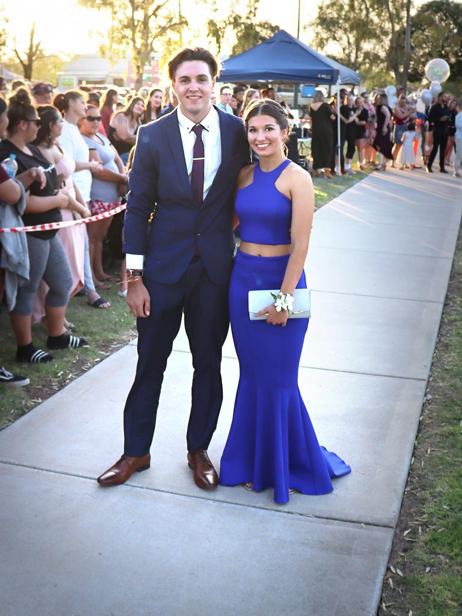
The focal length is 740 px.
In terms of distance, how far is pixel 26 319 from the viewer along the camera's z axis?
5383 millimetres

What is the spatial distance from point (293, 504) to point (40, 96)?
17.6ft

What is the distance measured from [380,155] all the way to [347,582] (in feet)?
61.0

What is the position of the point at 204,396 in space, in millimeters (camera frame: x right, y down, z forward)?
(-137, 454, 3758)

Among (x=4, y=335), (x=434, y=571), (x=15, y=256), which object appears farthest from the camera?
(x=4, y=335)

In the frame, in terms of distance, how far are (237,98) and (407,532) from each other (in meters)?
12.5

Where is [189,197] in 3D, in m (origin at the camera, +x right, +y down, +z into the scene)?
(-0.19, -0.51, 3.40)

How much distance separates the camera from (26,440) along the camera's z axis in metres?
4.16

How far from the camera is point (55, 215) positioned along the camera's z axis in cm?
559

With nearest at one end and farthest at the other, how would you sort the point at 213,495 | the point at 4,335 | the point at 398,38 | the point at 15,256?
the point at 213,495 → the point at 15,256 → the point at 4,335 → the point at 398,38

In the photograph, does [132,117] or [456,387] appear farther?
[132,117]

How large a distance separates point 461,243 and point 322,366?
18.2 ft

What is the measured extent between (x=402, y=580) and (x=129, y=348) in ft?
10.8

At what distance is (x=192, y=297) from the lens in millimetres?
3584

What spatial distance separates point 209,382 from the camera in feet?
12.3

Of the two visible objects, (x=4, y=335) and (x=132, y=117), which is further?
(x=132, y=117)

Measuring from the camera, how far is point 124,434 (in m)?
3.92

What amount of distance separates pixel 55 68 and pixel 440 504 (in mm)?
67625

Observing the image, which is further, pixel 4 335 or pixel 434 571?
pixel 4 335

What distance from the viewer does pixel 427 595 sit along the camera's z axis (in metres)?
2.91

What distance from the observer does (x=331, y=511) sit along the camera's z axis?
351 cm

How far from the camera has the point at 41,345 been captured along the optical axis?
5.85 metres

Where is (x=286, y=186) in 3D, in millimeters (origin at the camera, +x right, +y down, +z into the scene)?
(251, -556, 3355)
